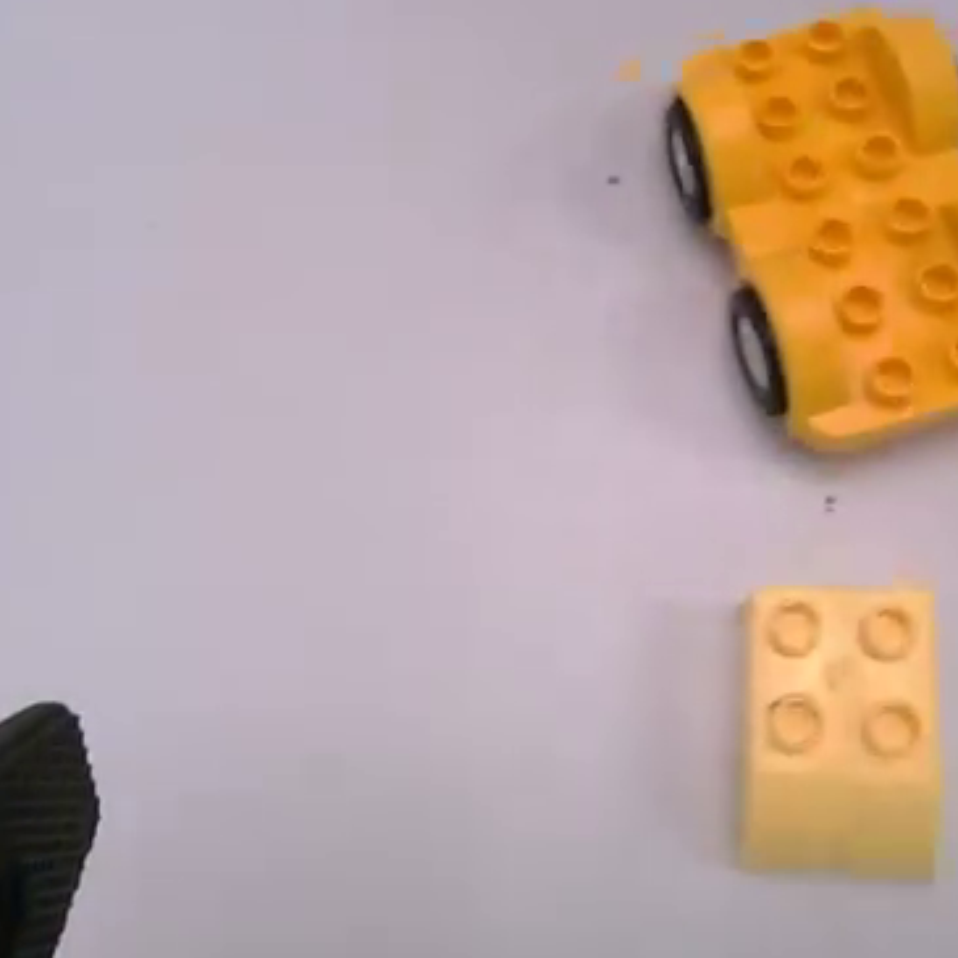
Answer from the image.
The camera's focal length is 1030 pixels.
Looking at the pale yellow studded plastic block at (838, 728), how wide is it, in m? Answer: 0.031
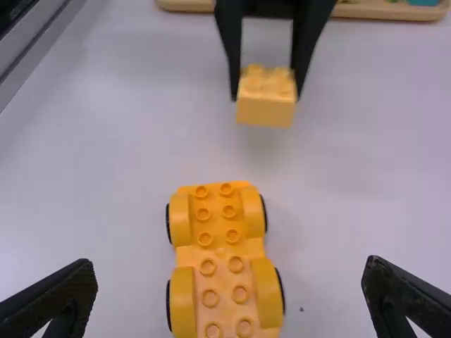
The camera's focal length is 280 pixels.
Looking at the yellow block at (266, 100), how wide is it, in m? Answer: 0.030
